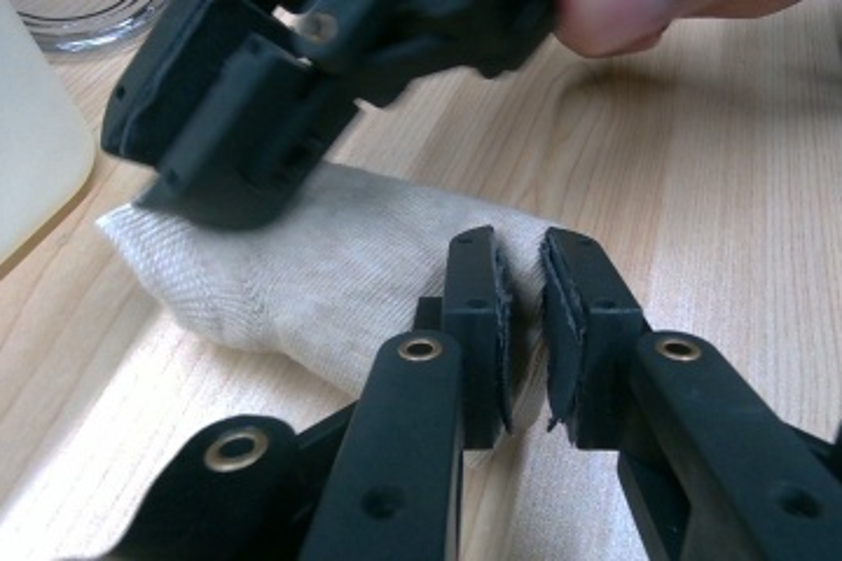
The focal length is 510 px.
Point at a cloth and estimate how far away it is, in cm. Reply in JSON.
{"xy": [302, 286], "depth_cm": 9.6}
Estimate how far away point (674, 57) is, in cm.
19.5
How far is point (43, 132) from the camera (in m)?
0.125
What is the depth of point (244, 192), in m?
0.092
